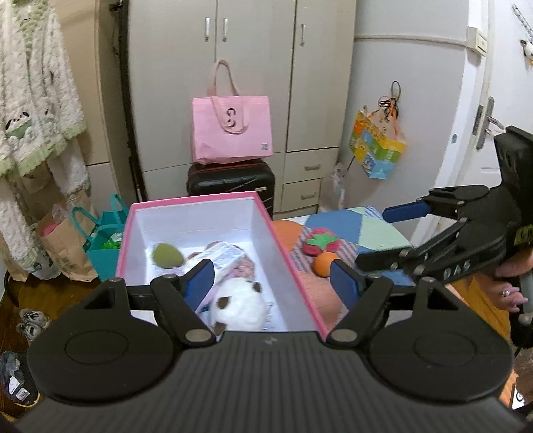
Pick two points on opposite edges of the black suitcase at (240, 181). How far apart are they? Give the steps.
Physical size ≈ 37.5 cm
Endpoints: (189, 168), (274, 190)
Apparent size = √((274 − 189)² + (190 − 168)²) = 88 px
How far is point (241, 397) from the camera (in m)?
0.038
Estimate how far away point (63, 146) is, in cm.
71.3
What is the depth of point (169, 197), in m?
1.117
